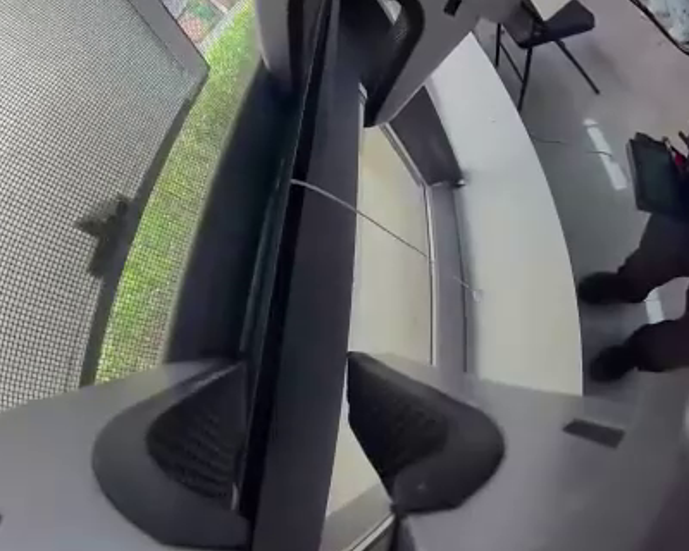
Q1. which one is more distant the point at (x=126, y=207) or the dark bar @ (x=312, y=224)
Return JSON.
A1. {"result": "point at (x=126, y=207)"}

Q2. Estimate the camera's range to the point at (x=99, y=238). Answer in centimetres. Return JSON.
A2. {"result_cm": 25.2}

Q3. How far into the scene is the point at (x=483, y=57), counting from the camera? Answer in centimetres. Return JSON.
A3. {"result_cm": 85.0}

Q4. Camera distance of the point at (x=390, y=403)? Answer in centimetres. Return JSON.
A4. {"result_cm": 7.8}

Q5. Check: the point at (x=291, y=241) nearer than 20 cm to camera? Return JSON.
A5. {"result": true}

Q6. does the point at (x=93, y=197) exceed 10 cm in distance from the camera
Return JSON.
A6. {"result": true}

